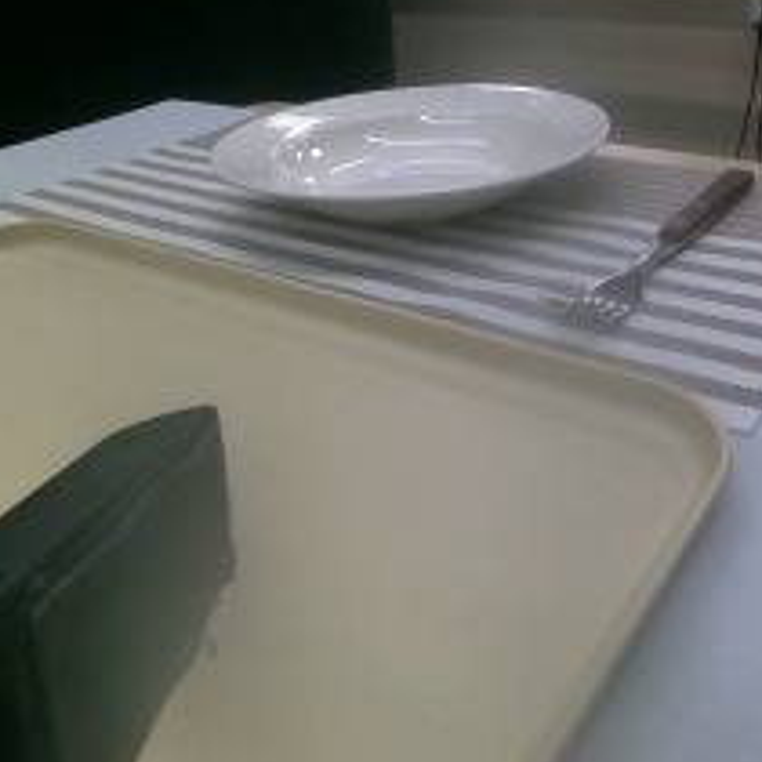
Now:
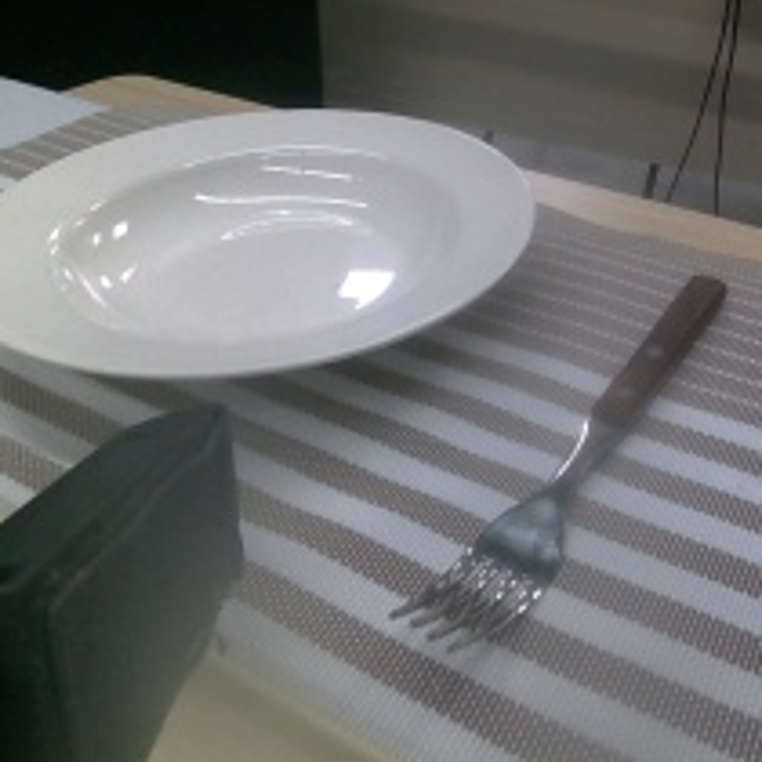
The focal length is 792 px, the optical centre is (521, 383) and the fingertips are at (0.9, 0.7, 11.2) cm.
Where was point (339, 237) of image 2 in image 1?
[469, 155]
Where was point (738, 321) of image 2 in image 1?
out of view
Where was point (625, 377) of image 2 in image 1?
[682, 215]
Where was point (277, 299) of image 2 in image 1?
[427, 181]
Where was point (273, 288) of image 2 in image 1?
[423, 184]
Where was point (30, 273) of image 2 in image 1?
[263, 168]
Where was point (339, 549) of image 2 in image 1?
[487, 299]
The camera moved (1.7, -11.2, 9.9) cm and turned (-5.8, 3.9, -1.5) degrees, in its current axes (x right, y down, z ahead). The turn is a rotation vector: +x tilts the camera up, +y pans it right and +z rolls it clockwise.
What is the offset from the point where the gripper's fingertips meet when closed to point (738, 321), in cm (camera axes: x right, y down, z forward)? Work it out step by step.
In image 1: out of view, so can't triangulate
Depth by eye ≈ 31.2 cm
Right of the camera = (x - centre x) · depth / focal length = (738 - 521) · 31.2 / 792 = 8.5 cm
Down from the camera = (y - centre y) · depth / focal length = (321 - 383) · 31.2 / 792 = -2.4 cm
Offset = (right, down, depth) - fingertips = (8.5, -2.4, 31.2) - (0.9, 0.7, 11.2) = (7.6, -3.1, 20.0) cm
Between the fingers? no
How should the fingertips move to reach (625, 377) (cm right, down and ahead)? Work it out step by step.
In image 1: (682, 215)
Lens distortion: small
Corrected for the turn = (682, 215) rotated by (5.8, -3.9, 1.5) degrees = (635, 135)
Shift in y = 135 - 377 = -242 px
Pixels from centre = 135 - 383 = -248 px
Depth = (focal length · move down - pixels from centre · move ahead) / shift = (792 · (-11.2) - (-248) · 9.9) / (-242) = (-8870.4 - (-2455.2)) / (-242) = -6415.2 / (-242) = 26.5 cm
Right of the camera = (x - centre x) · depth / focal length = (625 - 521) · 26.5 / 792 = 3.5 cm
Down from the camera = (y - centre y) · depth / focal length = (377 - 383) · 26.5 / 792 = -0.2 cm
Offset = (right, down, depth) - fingertips = (3.5, -0.2, 26.5) - (0.9, 0.7, 11.2) = (2.6, -0.9, 15.3) cm
Between the fingers? no
